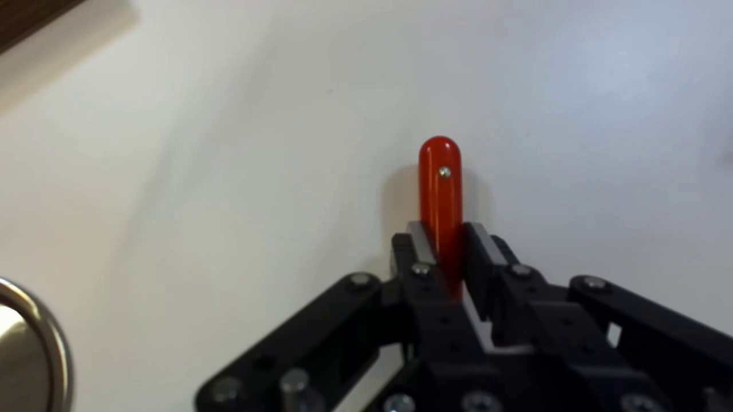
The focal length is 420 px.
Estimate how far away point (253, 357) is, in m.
0.09
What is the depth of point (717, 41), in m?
0.20
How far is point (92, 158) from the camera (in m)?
0.19
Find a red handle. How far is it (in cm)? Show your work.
Location: (441, 189)
Edges: (420, 218), (462, 217)
Size in pixels = √((462 − 420)² + (218 − 217)²) = 42 px
Physical size ≈ 1.6 cm
Depth = focal length × physical size ÷ size in pixels = 420 × 1.6 ÷ 42 = 16.0 cm
